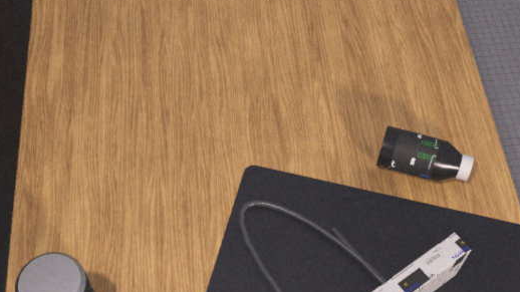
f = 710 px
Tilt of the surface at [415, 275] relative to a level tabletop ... 0 degrees
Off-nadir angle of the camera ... 34 degrees
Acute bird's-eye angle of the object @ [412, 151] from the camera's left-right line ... 18 degrees
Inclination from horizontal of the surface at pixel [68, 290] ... 0 degrees
